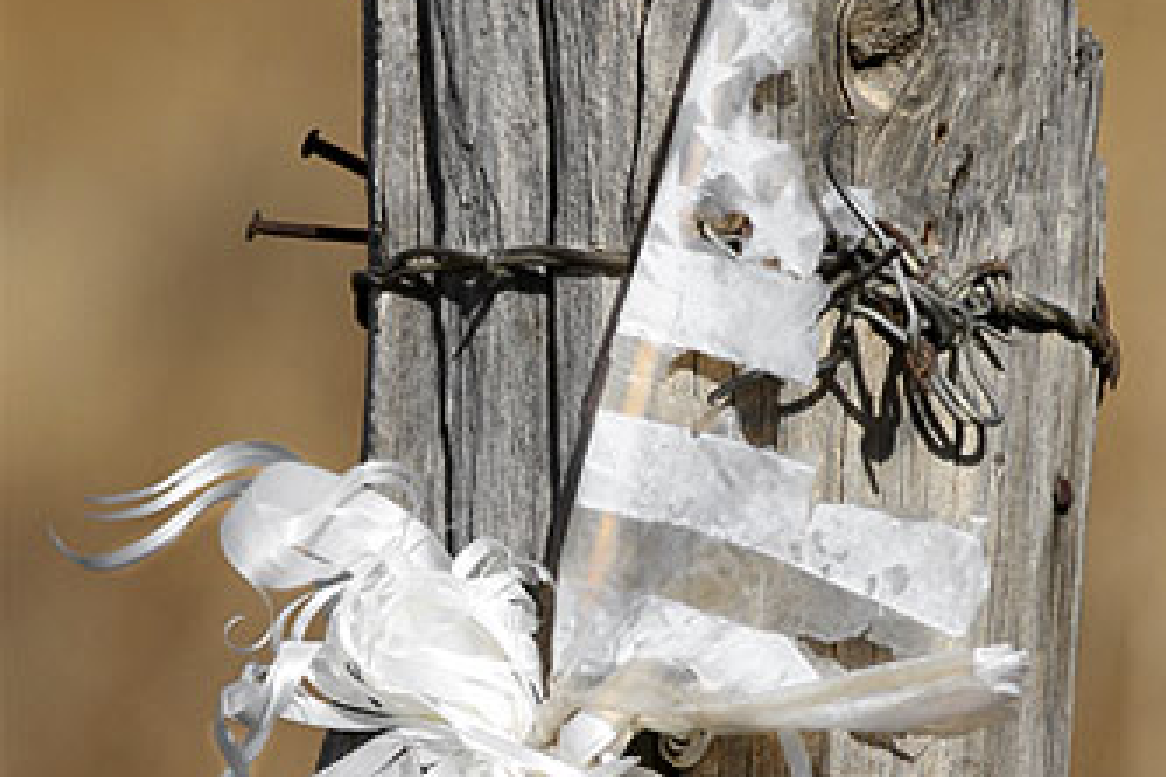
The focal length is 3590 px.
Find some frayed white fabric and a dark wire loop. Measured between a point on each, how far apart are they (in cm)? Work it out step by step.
Frayed white fabric: at (628, 586), depth ≈ 78.7 cm
Dark wire loop: at (859, 302), depth ≈ 79.7 cm
Difference in the image plane ≈ 8.1 cm
Depth difference = 79.7 − 78.7 = 1.0 cm
Total distance = √(difference in the image plane² + depth difference²) = √(8.1² + 1.0²) = 8.2 cm
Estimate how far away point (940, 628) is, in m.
0.793
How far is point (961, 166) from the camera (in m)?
0.804
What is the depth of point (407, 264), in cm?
81.2
